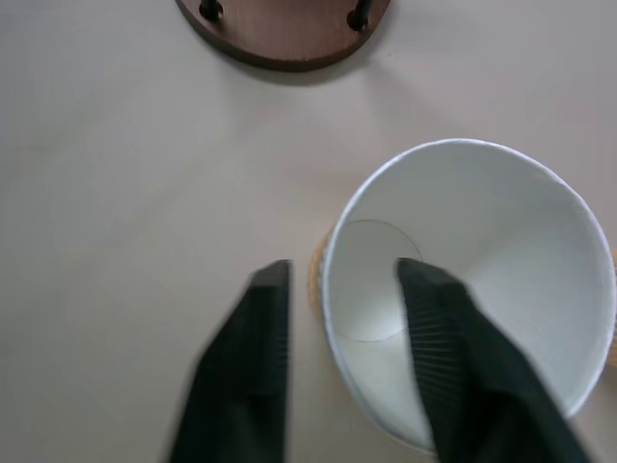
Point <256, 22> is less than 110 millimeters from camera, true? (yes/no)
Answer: no
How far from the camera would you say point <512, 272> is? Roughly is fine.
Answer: 130 millimeters
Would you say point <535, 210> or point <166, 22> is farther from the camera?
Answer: point <166, 22>
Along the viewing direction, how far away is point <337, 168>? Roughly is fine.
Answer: 177 millimeters
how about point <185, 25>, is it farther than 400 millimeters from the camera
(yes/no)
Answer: no
